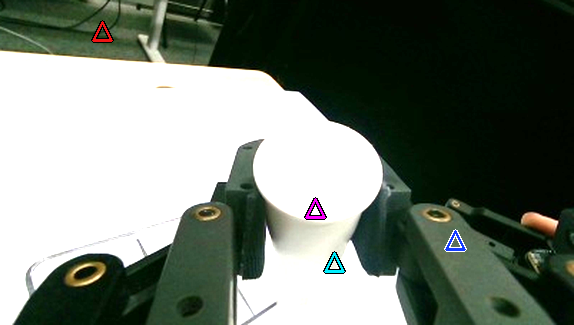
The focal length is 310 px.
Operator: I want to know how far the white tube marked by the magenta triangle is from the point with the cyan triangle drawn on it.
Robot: 0.030 m.
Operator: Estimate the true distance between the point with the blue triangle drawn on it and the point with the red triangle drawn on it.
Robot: 1.914 m.
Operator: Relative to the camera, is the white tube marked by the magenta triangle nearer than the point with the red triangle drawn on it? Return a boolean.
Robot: True
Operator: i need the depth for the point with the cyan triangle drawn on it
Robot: 0.099 m.
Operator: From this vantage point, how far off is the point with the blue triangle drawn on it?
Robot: 0.066 m.
